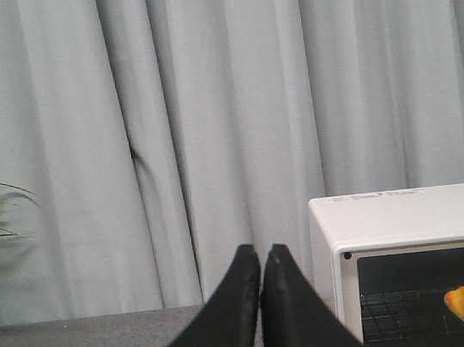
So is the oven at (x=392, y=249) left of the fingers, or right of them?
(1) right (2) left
(1)
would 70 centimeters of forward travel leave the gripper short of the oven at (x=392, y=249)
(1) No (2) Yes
(1)
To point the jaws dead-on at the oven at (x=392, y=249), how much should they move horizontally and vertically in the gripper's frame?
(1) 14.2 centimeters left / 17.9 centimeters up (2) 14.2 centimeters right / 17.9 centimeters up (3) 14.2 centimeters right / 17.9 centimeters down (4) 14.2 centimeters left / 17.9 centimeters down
(3)
